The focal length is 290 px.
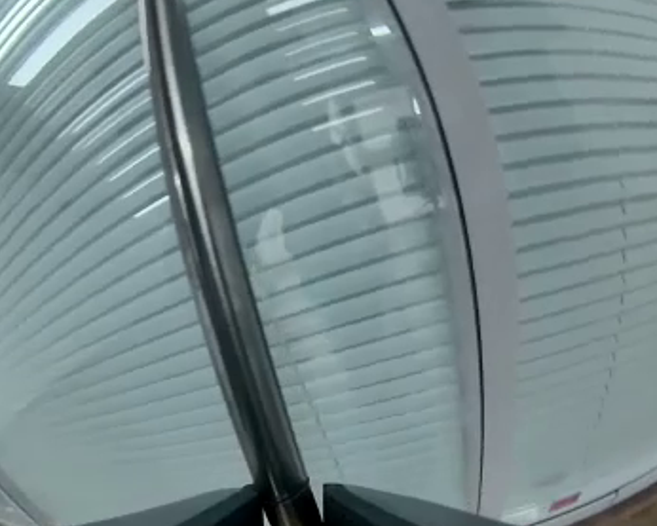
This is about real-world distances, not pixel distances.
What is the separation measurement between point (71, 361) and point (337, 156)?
343 millimetres

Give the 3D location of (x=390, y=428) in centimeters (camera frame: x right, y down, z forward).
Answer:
(6.0, 14.6, 23.0)

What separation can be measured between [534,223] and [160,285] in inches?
11.49

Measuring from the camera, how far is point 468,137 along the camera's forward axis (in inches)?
7.10

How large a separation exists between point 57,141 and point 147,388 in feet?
0.845

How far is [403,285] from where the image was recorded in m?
0.208

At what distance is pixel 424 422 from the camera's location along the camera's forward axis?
0.228 m

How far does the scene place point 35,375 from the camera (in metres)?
0.236

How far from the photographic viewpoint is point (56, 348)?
0.760 ft

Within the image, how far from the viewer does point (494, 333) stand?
0.203 meters

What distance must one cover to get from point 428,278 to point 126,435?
377 mm

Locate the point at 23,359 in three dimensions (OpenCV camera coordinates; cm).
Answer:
(-38.6, 9.6, 23.2)

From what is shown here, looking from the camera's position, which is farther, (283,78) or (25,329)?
(25,329)

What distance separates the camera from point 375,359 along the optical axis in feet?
0.715

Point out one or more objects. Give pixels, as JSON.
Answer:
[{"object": "shaft", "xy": [219, 270]}]

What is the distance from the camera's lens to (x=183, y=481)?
10.38 inches

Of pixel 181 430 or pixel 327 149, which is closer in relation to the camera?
pixel 327 149
